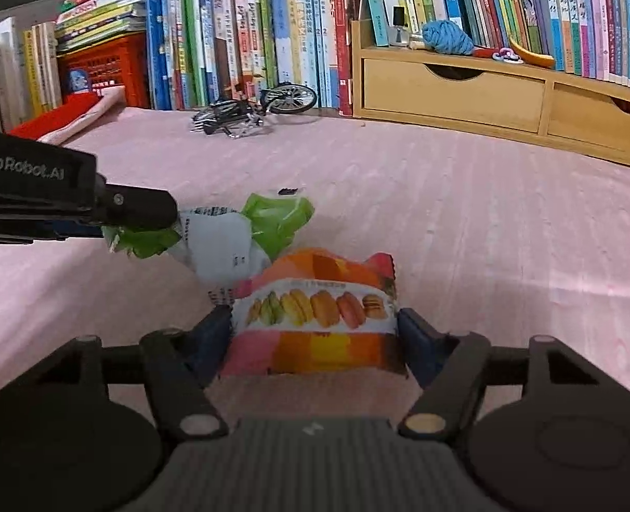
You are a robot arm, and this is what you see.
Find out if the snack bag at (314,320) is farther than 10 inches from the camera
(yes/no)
no
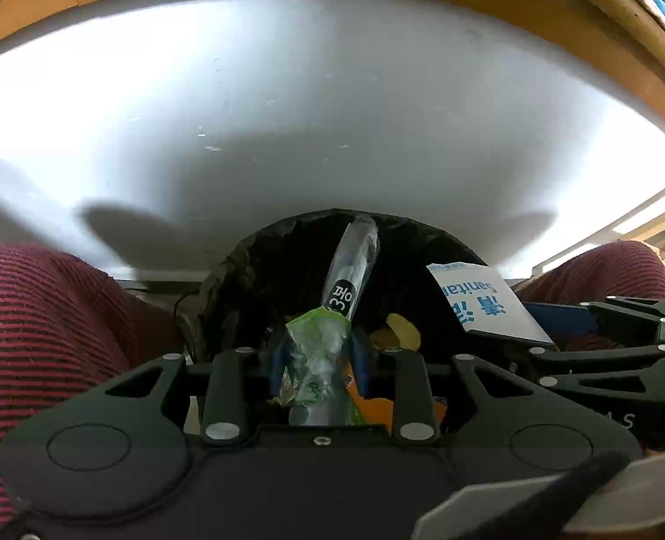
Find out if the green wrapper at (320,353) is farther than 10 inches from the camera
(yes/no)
no
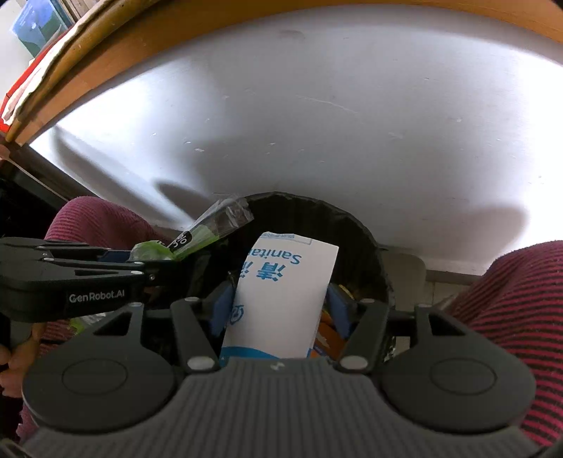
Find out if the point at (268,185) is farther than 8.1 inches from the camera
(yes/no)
yes
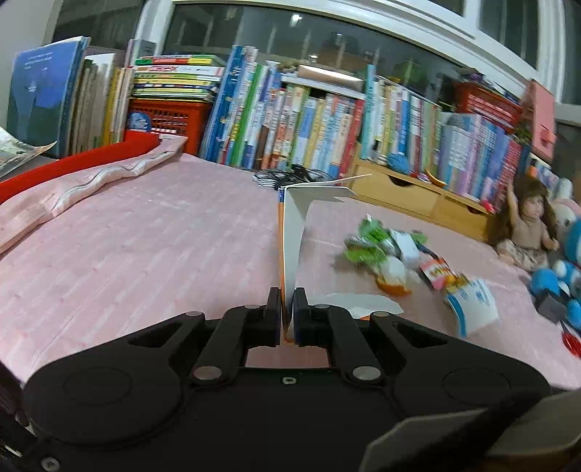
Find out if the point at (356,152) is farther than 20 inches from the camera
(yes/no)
yes
